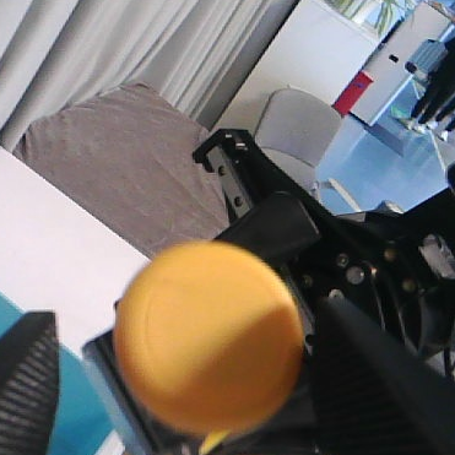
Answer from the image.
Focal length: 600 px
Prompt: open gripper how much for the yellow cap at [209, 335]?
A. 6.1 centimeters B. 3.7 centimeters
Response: B

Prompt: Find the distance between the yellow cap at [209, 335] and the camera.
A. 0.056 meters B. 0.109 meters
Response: B

